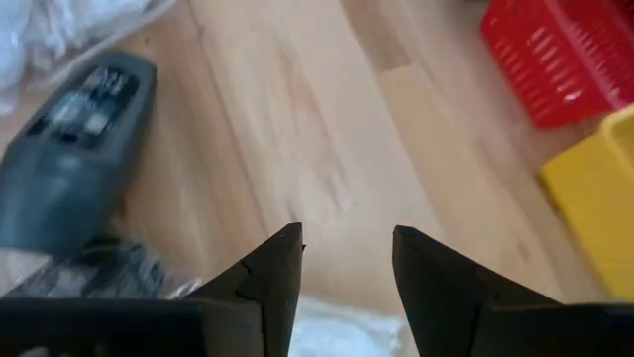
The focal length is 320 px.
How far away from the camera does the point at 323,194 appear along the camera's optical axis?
18.8cm

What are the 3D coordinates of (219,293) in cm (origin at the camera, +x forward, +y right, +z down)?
(6.1, -1.8, 2.1)

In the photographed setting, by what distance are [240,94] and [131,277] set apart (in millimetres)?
115

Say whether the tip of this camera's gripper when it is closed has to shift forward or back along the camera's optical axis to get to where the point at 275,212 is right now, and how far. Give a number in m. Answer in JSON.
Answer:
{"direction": "forward", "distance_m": 0.072}

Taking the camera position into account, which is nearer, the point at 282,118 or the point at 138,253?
the point at 138,253

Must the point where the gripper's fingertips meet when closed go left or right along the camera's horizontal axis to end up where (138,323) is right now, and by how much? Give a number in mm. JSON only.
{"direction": "left", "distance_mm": 31}

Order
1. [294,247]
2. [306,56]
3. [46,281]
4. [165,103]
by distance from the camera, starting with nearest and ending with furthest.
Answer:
[294,247] < [46,281] < [165,103] < [306,56]

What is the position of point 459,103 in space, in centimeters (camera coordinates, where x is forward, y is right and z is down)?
(21.9, 9.7, -5.2)

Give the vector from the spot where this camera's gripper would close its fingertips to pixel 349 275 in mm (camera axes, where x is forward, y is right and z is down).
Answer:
(69, 7, 34)

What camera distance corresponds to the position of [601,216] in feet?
0.584

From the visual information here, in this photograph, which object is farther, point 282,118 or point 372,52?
point 372,52

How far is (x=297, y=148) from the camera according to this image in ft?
0.635

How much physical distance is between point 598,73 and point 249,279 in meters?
0.205

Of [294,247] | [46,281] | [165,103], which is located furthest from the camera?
[165,103]

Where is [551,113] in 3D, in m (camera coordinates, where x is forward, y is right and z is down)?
(0.204, 0.149, -0.042)

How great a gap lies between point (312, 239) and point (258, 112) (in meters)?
0.082

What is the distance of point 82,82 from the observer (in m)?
0.154

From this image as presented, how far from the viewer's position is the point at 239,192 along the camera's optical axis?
181 millimetres

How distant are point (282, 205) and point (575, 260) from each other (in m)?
0.185

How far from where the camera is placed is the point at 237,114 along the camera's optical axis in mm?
193

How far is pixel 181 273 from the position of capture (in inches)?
6.52

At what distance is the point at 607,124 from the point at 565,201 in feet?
0.194

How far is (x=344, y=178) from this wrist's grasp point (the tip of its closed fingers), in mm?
86

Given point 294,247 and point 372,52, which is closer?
point 294,247

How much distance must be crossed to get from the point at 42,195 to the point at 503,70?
0.907 ft

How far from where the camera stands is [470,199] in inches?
7.92

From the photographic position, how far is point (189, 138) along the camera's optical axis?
185 millimetres
